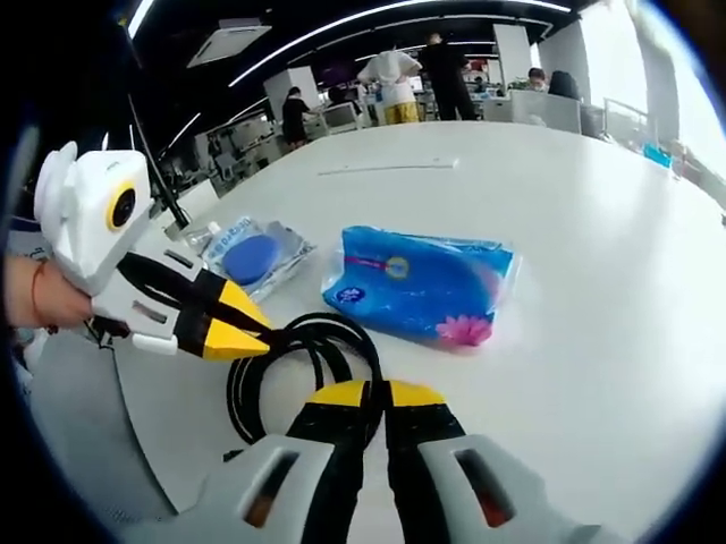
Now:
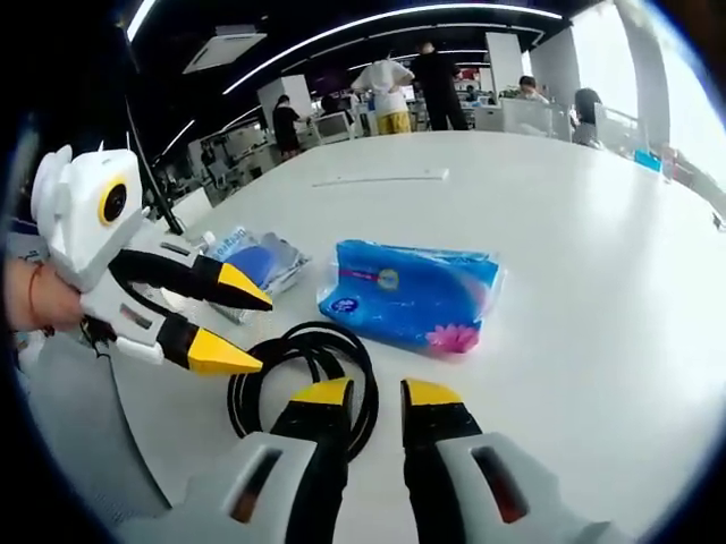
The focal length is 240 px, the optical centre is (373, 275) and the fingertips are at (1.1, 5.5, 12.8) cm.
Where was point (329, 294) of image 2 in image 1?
[334, 283]
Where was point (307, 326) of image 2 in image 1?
[311, 317]
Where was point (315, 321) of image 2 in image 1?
[320, 312]
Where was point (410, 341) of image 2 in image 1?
[418, 333]
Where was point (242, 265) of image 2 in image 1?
[246, 254]
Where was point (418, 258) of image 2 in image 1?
[428, 246]
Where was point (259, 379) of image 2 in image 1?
[259, 373]
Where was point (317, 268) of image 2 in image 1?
[323, 256]
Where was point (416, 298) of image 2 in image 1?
[427, 288]
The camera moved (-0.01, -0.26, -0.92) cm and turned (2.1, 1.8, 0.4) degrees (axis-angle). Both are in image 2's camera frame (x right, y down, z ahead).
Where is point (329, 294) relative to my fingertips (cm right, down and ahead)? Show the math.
Match in image 1: (334, 283)
Lens distortion: small
Corrected for the turn = (334, 283) rotated by (-2.1, -1.8, -0.4) degrees = (326, 292)
Disparity in x = 326 - 329 = -3 px, too small to triangulate
Depth ≈ 20.7 cm
Right of the camera = (x - centre x) × depth / focal length = (329 - 373) × 20.7 / 240 = -3.8 cm
Down from the camera = (y - centre y) × depth / focal length = (294 - 275) × 20.7 / 240 = 1.6 cm
Offset = (right, down, depth) - fingertips = (-3.8, 1.6, 20.7) - (1.1, 5.5, 12.8) = (-4.9, -3.9, 7.9) cm
Between the fingers? no
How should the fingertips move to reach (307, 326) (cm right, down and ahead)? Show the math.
Match in image 1: (311, 317)
Lens distortion: small
Corrected for the turn = (311, 317) rotated by (-2.1, -1.8, -0.4) degrees = (303, 327)
Disparity in x = 303 - 307 = -4 px, too small to triangulate
Depth ≈ 18.8 cm
Right of the camera ≈ -5.3 cm
Down from the camera ≈ 4.2 cm
Offset = (right, down, depth) - fingertips = (-5.3, 4.2, 18.8) - (1.1, 5.5, 12.8) = (-6.4, -1.3, 6.0) cm
Between the fingers? no
